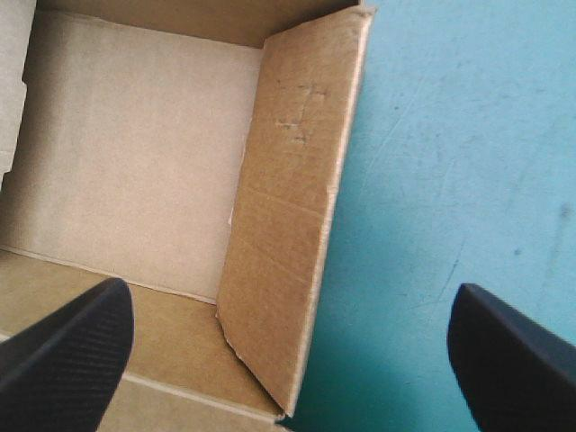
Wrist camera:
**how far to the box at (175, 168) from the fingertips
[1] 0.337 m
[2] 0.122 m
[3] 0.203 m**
[3]

